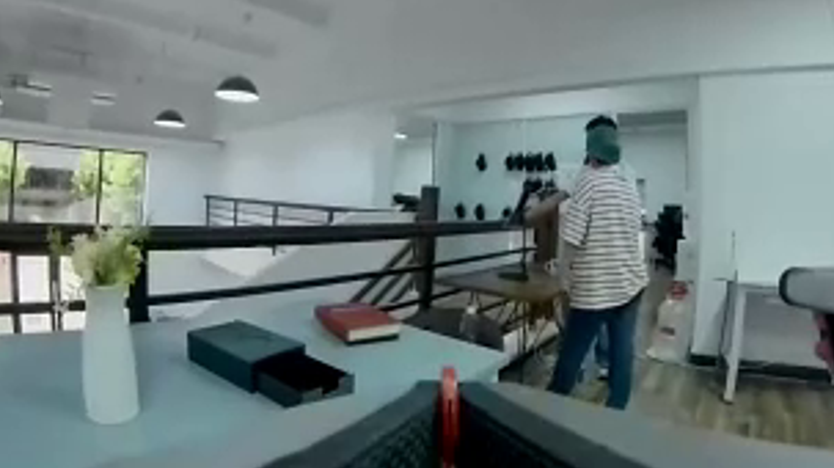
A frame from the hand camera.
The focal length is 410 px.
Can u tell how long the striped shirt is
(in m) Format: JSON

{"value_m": 0.70}

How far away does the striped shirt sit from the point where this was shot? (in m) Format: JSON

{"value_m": 1.95}

